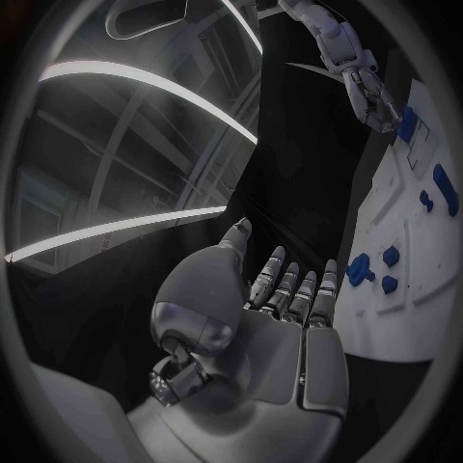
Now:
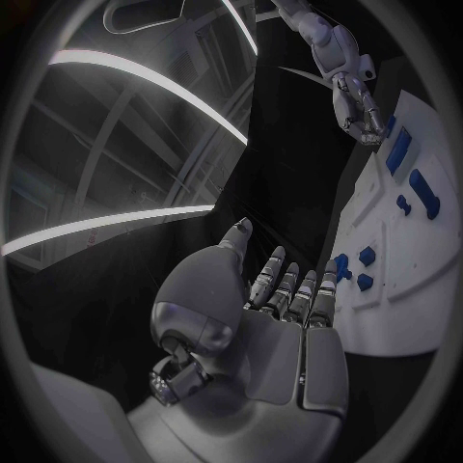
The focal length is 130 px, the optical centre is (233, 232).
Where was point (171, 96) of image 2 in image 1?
[178, 101]
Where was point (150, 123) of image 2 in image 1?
[160, 129]
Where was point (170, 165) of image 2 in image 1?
[180, 168]
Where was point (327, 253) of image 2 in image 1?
[345, 253]
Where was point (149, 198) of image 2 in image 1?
[161, 202]
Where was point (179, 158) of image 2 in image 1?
[190, 161]
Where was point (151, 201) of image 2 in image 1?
[164, 204]
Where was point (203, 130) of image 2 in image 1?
[212, 132]
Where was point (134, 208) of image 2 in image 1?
[147, 212]
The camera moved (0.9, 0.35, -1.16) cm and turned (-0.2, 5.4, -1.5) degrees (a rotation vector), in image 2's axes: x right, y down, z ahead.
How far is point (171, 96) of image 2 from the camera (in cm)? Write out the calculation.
Match in image 1: (178, 101)
Lens distortion: too large to triangulate
Estimated depth ≈ 147.9 cm
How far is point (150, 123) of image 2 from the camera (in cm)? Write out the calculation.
Match in image 1: (160, 129)
Lens distortion: too large to triangulate
Estimated depth ≈ 153.6 cm
